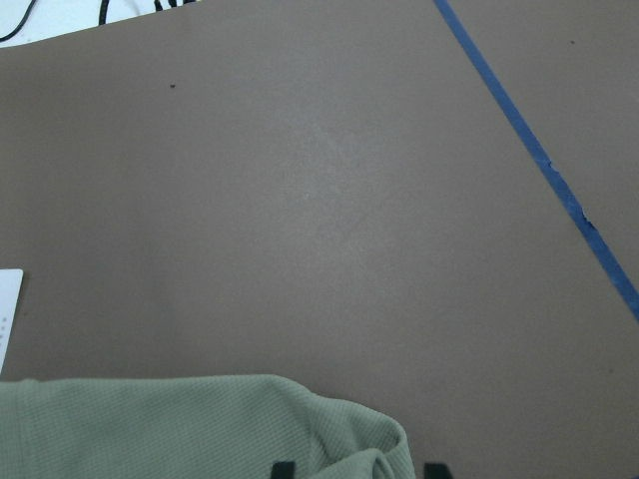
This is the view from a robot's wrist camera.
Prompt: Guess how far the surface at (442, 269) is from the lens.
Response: From the viewpoint of this photo, the surface at (442, 269) is 26.7 cm away.

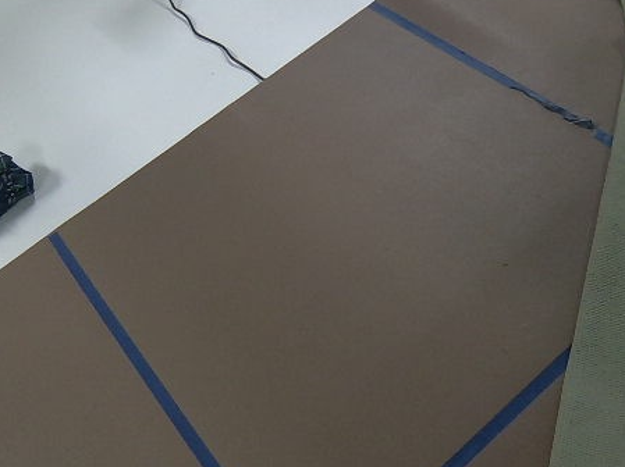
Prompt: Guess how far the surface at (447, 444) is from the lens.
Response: From the viewpoint of this photo, the surface at (447, 444) is 42.0 cm away.

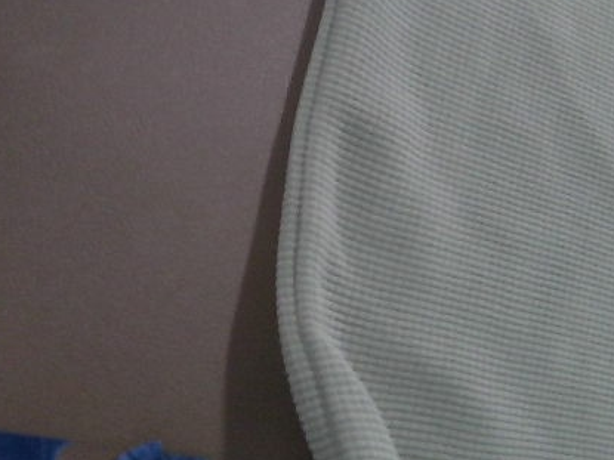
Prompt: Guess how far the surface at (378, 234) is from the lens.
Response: From the viewpoint of this photo, the surface at (378, 234) is 16.3 cm away.

